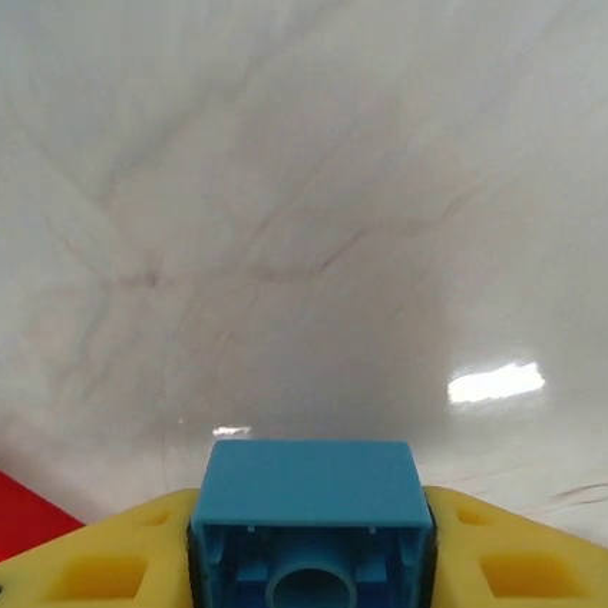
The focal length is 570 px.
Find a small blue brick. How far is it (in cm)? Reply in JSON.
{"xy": [311, 538], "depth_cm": 7.7}
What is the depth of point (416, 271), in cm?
10.6
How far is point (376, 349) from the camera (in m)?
0.110
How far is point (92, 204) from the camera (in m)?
0.103
